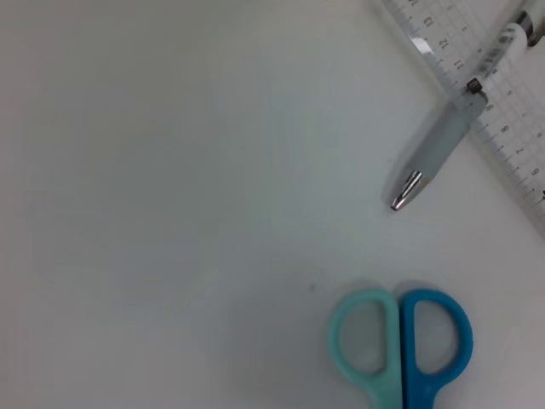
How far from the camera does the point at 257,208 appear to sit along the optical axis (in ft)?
0.640

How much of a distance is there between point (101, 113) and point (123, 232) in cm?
4.7

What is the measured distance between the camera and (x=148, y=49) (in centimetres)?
20.3

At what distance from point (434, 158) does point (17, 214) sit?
0.513 ft

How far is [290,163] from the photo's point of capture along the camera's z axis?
19.8 cm

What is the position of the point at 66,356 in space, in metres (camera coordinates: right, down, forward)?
(-0.074, 0.053, 0.183)

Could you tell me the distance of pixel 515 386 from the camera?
0.189m

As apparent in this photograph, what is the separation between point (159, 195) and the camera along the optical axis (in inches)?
7.64

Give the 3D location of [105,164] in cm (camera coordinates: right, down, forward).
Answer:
(-6.5, -1.5, 19.5)

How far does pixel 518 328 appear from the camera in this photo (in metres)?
0.192

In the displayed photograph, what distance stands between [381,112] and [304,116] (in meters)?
0.031

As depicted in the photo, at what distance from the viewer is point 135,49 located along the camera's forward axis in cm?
20.3

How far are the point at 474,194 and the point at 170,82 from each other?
0.125m

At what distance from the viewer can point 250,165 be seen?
0.648 feet

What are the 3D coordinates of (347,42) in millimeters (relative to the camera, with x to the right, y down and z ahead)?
(27, -65, 207)

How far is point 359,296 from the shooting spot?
190 millimetres

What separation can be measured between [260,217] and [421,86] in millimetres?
82

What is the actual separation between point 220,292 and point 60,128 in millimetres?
87
